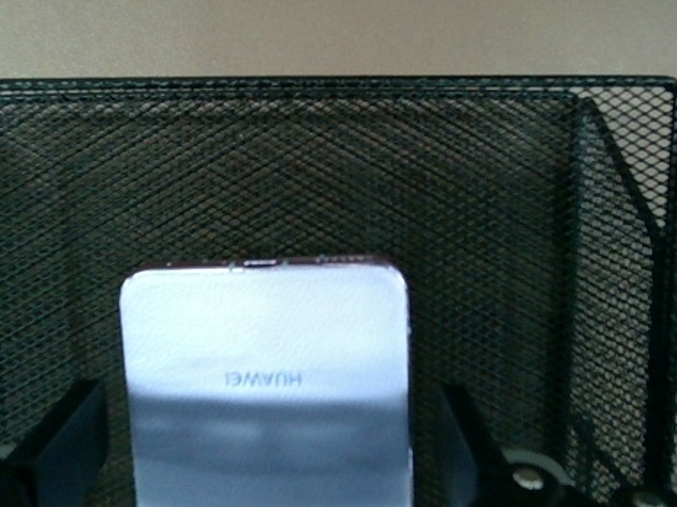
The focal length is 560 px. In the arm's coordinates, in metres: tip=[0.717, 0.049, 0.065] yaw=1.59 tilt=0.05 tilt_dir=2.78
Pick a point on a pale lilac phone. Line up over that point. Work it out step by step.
Pale lilac phone: at (265, 417)
Spot straight below the gripper: (276, 397)
Offset right in the picture ≈ -0.002 m
Offset up in the picture ≈ 0.005 m (measured parallel to the ground, though from here the point appears below the landing spot)
Picture right, in the arm's axes = (cos(yaw), sin(yaw)) = (cos(1.59), sin(1.59)) = (-0.019, 1.000)
Picture up, in the arm's axes = (-sin(yaw), cos(yaw)) = (-1.000, -0.019)
Move = offset right × picture right + offset up × picture up = -0.002 × (-0.019, 1.000) + 0.005 × (-1.000, -0.019) = (-0.005, -0.002) m
New position = tip + move = (0.717, 0.049) + (-0.005, -0.002) = (0.712, 0.047) m
Length of the move = √((-0.005)² + (-0.002)²) = 0.005 m
Lined up before the move (within 0.02 m)? 0.005 < 0.02, so yes
